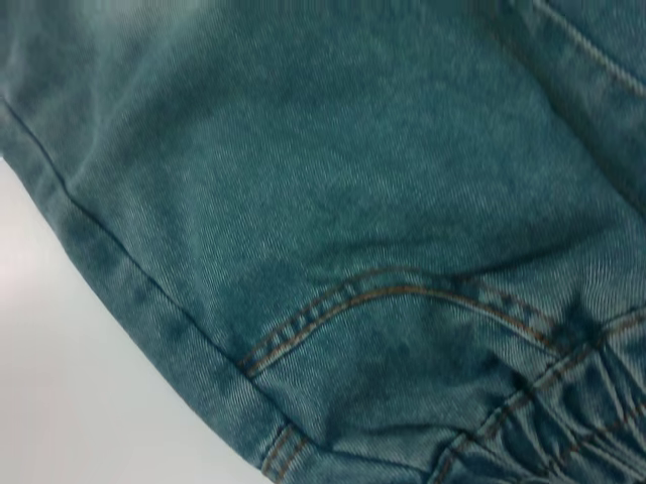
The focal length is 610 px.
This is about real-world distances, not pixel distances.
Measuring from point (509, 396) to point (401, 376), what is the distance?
3.8cm

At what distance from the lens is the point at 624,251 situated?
213mm

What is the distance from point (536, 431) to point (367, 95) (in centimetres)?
14.0

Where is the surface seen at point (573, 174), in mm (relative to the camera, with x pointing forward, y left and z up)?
(219, -87, 24)

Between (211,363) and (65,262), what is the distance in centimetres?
8.7

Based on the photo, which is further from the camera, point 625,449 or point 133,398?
point 133,398

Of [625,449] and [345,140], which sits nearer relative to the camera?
[625,449]

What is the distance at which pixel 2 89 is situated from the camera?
29.6 cm

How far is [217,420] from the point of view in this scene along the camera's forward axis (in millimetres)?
241

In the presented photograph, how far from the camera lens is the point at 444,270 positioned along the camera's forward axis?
8.94 inches

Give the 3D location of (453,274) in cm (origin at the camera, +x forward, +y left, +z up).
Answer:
(22.6, -4.6, -1.2)

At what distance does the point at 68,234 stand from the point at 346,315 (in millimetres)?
133

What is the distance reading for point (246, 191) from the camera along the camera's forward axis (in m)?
0.251

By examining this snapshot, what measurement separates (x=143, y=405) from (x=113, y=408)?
0.046 feet

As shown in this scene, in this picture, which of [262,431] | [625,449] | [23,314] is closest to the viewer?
[625,449]

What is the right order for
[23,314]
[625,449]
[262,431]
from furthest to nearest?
[23,314] → [262,431] → [625,449]

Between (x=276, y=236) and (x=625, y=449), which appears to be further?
(x=276, y=236)

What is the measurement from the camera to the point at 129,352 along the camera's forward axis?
260 mm

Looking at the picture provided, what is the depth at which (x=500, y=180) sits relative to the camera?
22.4 centimetres

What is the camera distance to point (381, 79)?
245 mm

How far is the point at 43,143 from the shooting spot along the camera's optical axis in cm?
28.4

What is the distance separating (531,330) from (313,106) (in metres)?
0.122

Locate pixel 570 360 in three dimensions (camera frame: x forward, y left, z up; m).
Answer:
(0.211, -0.082, -0.040)
